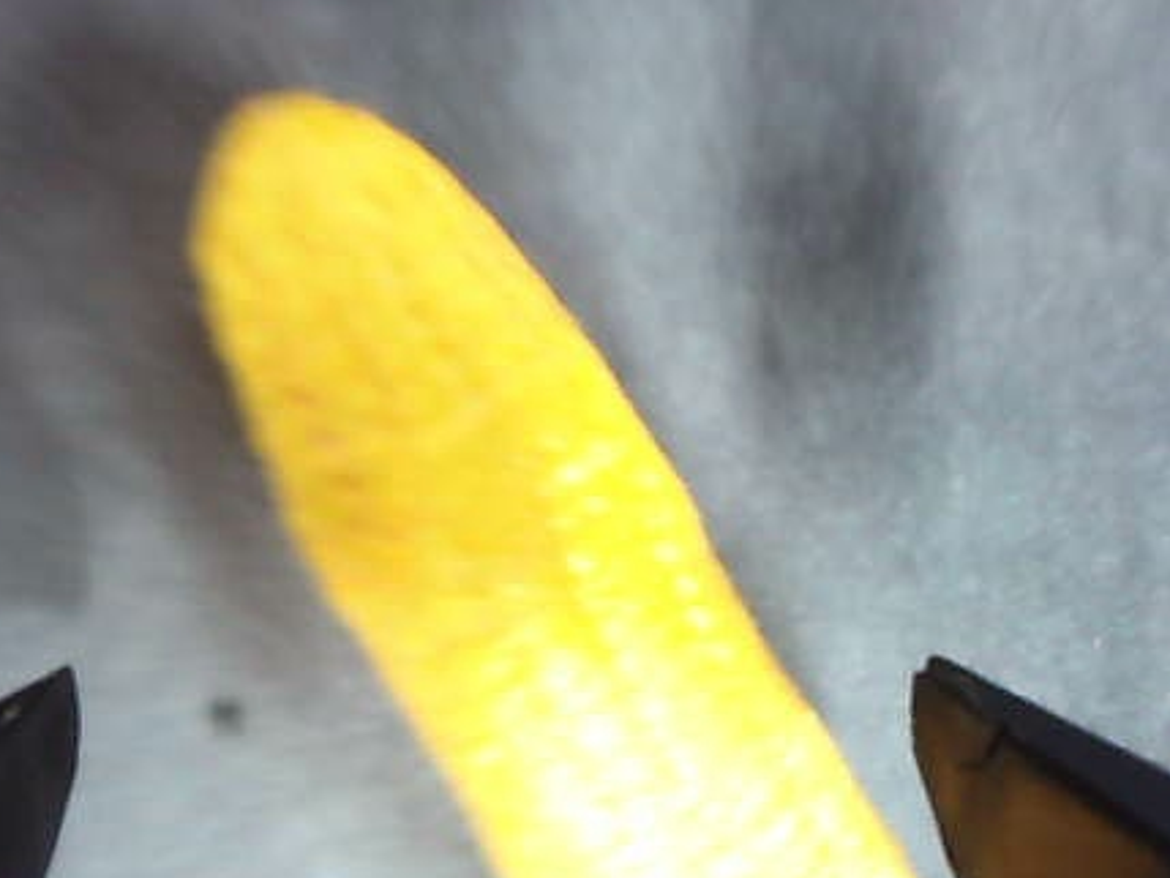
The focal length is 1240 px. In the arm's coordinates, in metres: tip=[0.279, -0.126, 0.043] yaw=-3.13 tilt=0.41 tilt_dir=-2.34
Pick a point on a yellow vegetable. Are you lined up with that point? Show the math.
Yellow vegetable: pixel (489, 513)
Where the gripper would land: (500, 705)
Error right in the picture ~ -0.005 m
Error up in the picture ~ 0.022 m
Picture right, in the arm's axes = (cos(yaw), sin(yaw)) = (cos(-3.13), sin(-3.13)) = (-1.000, -0.012)
Picture up, in the arm's axes = (-sin(yaw), cos(yaw)) = (0.012, -1.000)
Move = error right * picture right + error up * picture up = -0.005 * (-1.000, -0.012) + 0.022 * (0.012, -1.000) = (0.005, -0.022) m
New position = tip + move = (0.279, -0.126) + (0.005, -0.022) = (0.284, -0.148) m
Length of the move = sqrt(0.005**2 + (-0.022)**2) = 0.023 m
Lined up (within 0.02 m)? 0.023 >= 0.02, so no
